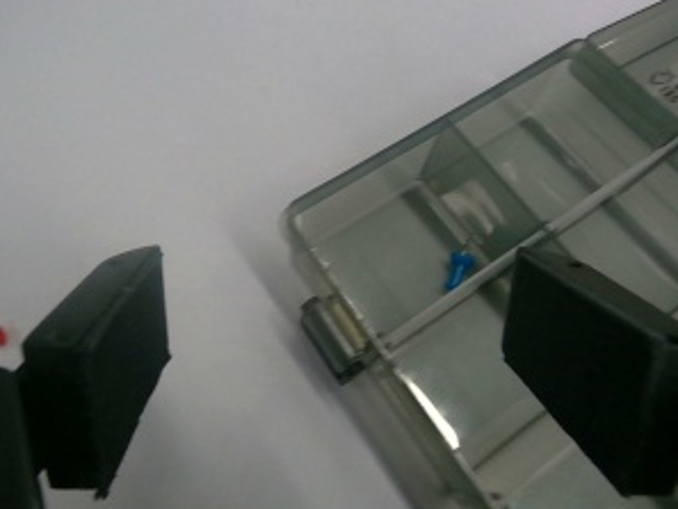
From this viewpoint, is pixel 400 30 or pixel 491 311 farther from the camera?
pixel 400 30

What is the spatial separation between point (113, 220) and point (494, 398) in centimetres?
15.6

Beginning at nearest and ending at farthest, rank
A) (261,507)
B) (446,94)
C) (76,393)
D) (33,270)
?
(76,393)
(261,507)
(33,270)
(446,94)

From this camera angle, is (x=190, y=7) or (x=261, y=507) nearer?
(x=261, y=507)

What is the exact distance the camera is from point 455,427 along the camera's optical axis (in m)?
0.172

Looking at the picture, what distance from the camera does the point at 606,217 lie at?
0.207 m

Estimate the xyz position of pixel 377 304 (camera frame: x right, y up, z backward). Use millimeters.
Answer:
(14, -18, -184)

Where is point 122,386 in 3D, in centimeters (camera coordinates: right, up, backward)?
(-3.4, -2.1, -7.4)

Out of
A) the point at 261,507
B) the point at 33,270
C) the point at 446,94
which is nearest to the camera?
the point at 261,507

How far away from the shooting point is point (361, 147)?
0.691ft

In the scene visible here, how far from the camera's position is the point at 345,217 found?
192 millimetres

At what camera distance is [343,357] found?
0.490ft

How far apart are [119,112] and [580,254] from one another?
0.197 meters

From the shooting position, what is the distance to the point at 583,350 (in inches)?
3.13

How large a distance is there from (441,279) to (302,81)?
107 millimetres

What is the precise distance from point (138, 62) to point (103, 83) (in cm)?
1.8

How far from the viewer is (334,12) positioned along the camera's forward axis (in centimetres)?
23.7

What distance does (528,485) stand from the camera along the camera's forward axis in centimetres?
16.7

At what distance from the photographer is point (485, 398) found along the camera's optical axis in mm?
176

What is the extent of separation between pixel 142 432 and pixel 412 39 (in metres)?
0.202

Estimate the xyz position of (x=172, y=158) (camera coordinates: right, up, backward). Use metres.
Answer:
(-0.069, 0.040, -0.200)

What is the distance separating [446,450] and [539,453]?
2.34 inches

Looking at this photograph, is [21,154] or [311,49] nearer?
[21,154]
